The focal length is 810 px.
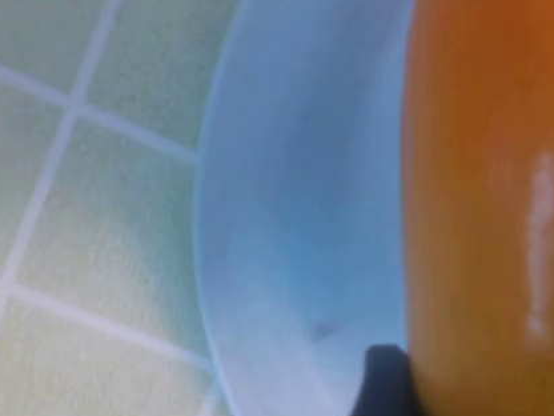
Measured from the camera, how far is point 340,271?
17.8 cm

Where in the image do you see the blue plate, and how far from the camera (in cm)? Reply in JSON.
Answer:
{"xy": [294, 231], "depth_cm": 17.8}

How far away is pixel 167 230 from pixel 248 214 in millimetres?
19

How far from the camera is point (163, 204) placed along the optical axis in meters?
0.182

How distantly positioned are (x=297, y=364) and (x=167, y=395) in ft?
0.105

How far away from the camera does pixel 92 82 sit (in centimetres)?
18.0

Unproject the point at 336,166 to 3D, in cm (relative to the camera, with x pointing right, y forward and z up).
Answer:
(1.3, 17.6, 0.9)

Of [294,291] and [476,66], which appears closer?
[476,66]

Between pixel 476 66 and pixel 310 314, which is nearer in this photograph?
pixel 476 66

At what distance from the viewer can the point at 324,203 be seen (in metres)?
0.177

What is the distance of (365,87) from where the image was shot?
0.571 feet

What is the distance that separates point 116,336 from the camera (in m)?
0.186

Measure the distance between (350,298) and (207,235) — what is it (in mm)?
35

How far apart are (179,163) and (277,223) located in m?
0.025

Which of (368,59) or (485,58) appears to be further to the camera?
(368,59)

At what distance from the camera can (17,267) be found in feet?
0.610

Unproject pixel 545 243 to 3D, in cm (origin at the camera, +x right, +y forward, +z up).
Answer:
(2.6, 7.6, -0.3)

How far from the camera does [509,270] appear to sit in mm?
79
